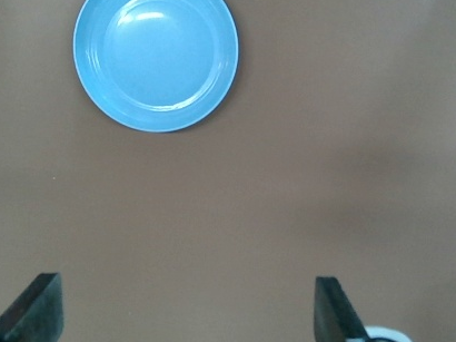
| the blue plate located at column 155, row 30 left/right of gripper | left |
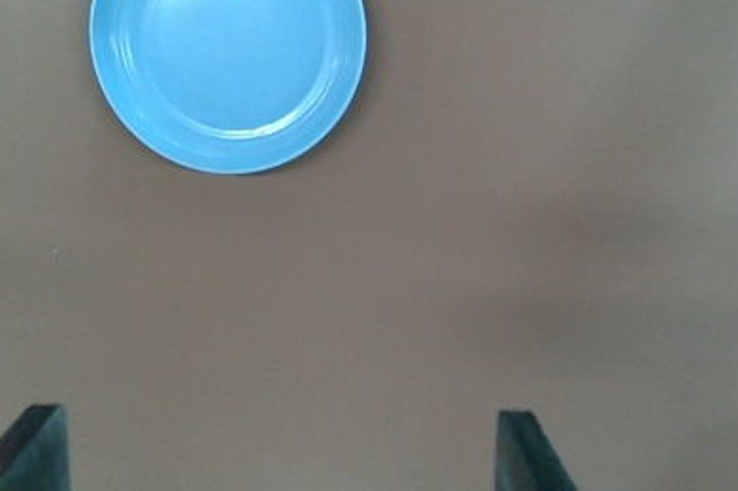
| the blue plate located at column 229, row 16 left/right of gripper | left |
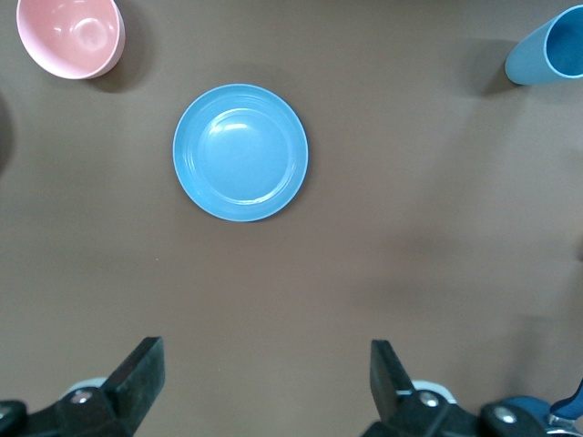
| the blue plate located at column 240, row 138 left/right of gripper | left |
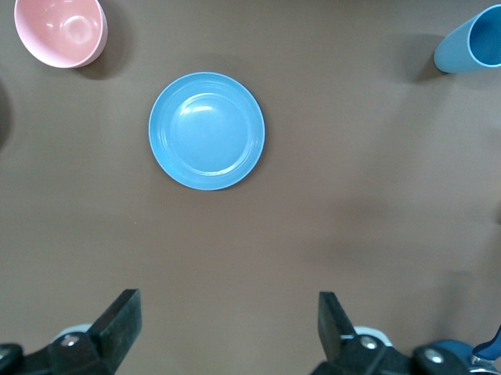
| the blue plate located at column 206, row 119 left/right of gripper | left |
